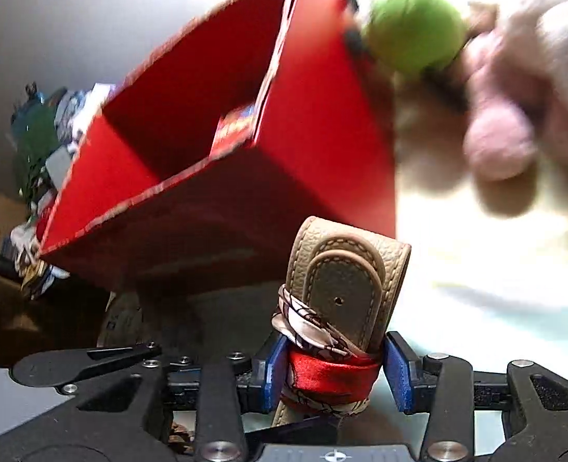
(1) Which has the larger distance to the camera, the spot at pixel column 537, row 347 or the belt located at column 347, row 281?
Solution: the spot at pixel column 537, row 347
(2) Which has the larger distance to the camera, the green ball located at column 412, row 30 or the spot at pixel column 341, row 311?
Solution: the green ball located at column 412, row 30
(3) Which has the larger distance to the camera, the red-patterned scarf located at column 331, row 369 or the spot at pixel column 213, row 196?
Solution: the spot at pixel column 213, row 196
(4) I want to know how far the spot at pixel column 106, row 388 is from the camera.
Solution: approx. 7.7cm
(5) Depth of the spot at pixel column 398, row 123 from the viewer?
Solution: approx. 28.0cm
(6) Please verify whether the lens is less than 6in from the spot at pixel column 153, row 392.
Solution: yes
